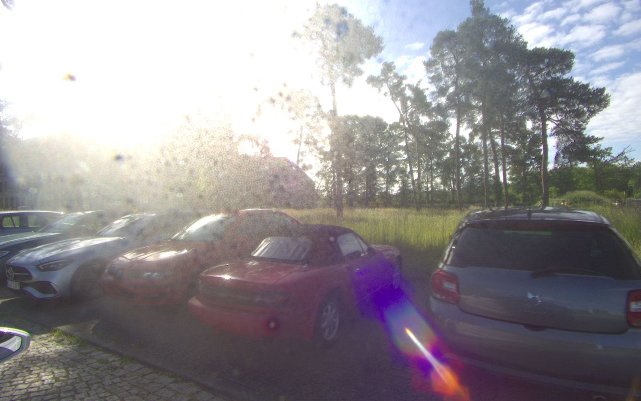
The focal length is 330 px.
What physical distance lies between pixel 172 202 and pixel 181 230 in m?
67.0

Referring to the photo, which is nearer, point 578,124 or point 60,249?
point 60,249

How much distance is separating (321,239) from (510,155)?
50914mm

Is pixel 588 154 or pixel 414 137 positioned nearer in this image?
pixel 588 154

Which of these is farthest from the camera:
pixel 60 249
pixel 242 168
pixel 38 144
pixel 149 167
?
pixel 149 167

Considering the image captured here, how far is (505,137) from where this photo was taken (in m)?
43.4

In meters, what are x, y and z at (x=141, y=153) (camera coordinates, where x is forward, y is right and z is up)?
(12.47, -6.84, 1.93)

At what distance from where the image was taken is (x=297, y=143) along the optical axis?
5674 cm

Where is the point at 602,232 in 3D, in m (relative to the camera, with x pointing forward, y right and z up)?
(2.51, 2.16, -0.19)

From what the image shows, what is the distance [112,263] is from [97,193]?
60.8m

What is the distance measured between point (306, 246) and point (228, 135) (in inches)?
467

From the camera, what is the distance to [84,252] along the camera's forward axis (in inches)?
218

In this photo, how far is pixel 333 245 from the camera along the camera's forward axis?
403 cm

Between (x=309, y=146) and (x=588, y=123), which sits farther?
(x=309, y=146)

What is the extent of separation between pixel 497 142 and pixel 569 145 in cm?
945

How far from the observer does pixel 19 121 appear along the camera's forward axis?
880 inches

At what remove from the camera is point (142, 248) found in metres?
5.31

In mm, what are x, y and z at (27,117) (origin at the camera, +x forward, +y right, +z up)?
(22726, -20355, 5969)

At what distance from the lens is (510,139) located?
1703 inches

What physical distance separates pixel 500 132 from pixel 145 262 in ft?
174

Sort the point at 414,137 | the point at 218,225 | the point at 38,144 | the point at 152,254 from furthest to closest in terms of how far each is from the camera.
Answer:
the point at 414,137
the point at 38,144
the point at 218,225
the point at 152,254

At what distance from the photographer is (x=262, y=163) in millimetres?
15708

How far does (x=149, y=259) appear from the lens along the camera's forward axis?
472cm
